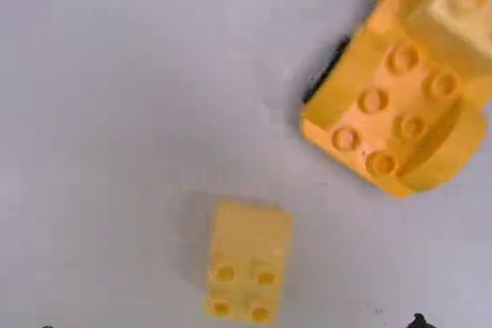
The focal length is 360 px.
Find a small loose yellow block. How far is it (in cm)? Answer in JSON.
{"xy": [248, 261], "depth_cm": 15.1}
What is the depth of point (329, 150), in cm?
14.2
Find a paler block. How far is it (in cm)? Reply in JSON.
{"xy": [472, 24], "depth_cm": 10.9}
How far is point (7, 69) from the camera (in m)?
0.158
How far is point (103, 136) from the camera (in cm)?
16.3
